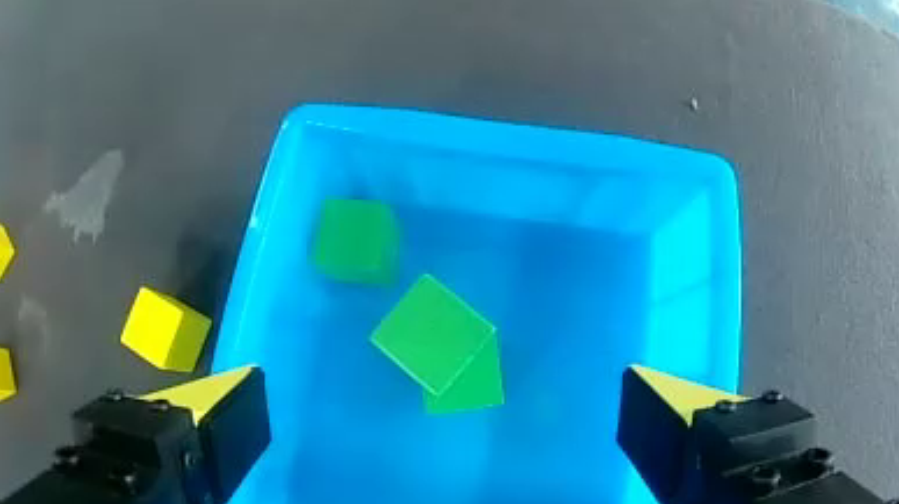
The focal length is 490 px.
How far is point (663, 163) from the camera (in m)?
0.16
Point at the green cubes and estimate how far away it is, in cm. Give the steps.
Pixel: (435, 330)
Edge pixels: (413, 381), (485, 319)
Apparent size = √((485 − 413)² + (381 − 319)²) = 95 px
True size ≈ 3.0 cm
Distance from the camera = focal length × true size ÷ apparent size = 490 × 3.0 ÷ 95 = 15.5 cm
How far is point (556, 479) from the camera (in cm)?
18.3
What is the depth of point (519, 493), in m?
0.18
